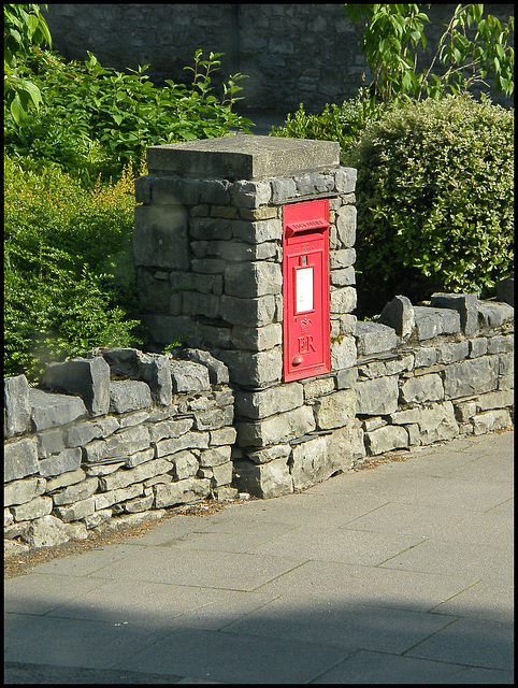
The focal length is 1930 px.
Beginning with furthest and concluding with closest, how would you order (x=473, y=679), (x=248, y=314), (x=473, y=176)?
(x=473, y=176)
(x=248, y=314)
(x=473, y=679)

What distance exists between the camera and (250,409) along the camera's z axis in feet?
42.7

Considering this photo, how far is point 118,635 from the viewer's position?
29.4 ft

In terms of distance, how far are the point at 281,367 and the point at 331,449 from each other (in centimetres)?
122

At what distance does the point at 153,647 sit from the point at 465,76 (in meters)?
22.8

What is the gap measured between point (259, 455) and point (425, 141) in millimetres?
4402

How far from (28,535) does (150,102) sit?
32.3 ft

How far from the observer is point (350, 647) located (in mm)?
8617

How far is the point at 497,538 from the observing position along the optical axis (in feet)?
38.4

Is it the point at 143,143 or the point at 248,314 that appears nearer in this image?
the point at 248,314

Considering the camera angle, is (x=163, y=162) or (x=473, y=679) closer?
(x=473, y=679)

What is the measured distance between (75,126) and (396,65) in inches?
127

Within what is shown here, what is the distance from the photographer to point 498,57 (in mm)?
20094

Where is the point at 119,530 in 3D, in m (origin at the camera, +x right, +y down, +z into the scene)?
(-0.86, 1.15, 11.94)

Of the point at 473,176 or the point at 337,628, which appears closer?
the point at 337,628

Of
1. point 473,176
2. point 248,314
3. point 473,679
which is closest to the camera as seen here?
point 473,679

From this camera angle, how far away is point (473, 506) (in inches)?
508

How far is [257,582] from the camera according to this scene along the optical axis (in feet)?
33.9

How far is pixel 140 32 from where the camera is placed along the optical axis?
111ft

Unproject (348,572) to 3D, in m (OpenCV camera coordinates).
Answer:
(0.49, 1.26, 10.64)

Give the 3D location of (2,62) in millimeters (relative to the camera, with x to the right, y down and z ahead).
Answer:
(-1761, -1931, 13281)

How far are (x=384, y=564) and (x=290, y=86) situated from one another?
2244 cm

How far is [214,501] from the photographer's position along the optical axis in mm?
13062
